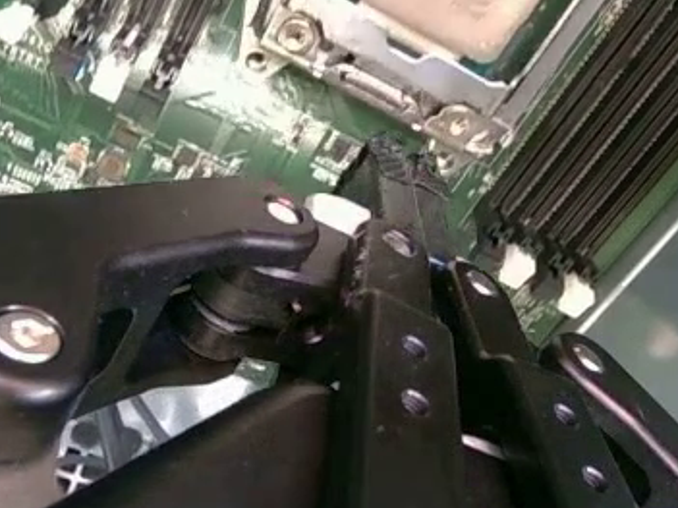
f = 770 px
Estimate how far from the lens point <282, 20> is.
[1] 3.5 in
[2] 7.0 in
2

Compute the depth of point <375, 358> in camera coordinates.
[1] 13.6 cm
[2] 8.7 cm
2

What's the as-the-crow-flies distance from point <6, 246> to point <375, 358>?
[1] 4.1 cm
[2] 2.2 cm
1

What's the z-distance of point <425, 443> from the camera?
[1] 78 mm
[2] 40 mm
1

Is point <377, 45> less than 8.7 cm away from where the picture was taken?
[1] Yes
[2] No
2

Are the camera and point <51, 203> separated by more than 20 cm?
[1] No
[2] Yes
1

